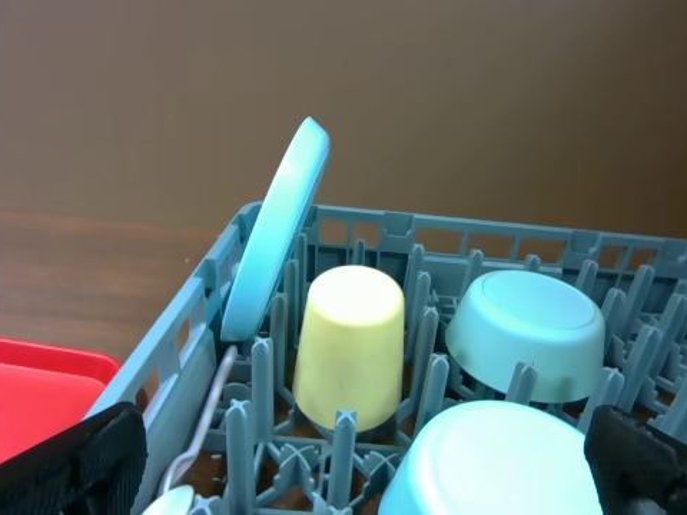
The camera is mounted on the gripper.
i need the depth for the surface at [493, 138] Estimated at 56.5 centimeters.
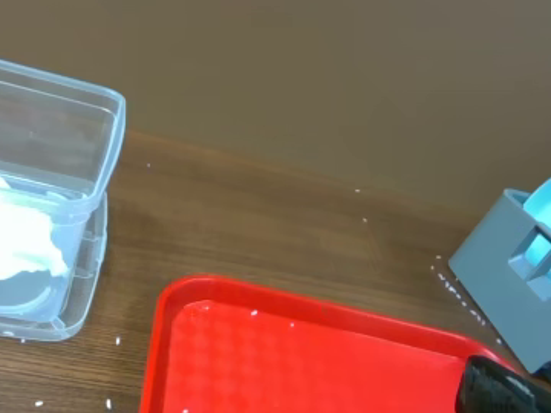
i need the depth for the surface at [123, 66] Estimated at 55.5 centimeters.
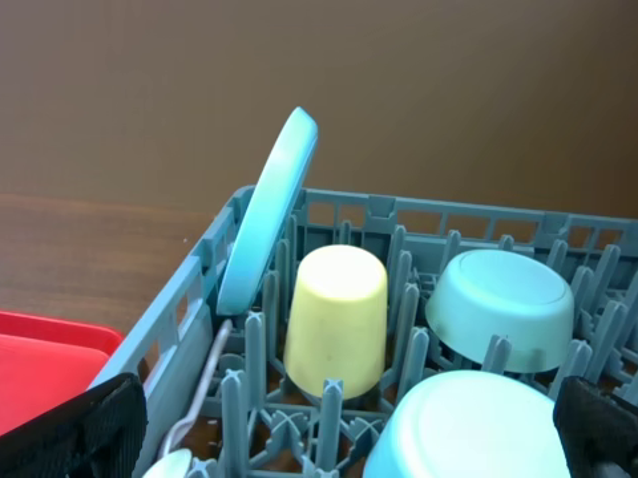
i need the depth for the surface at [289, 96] Estimated at 56.5 centimeters.
